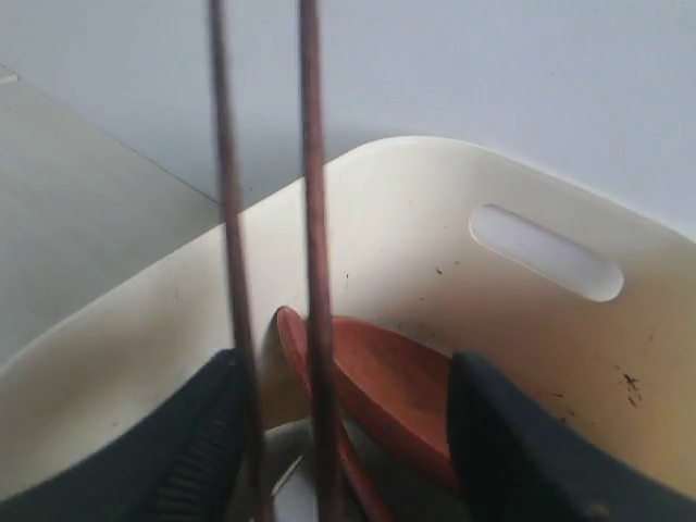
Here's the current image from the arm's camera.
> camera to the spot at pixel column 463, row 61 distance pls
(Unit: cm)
Roughly 24.2 centimetres.
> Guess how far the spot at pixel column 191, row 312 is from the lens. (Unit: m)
Roughly 0.198 metres.
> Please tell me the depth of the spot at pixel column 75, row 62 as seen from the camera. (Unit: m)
Roughly 0.455 metres.
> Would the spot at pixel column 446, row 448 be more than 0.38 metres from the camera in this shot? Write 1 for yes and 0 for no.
0
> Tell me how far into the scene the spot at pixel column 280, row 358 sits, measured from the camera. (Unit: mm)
Roughly 257 millimetres.
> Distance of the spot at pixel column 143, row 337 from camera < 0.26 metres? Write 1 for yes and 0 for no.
1
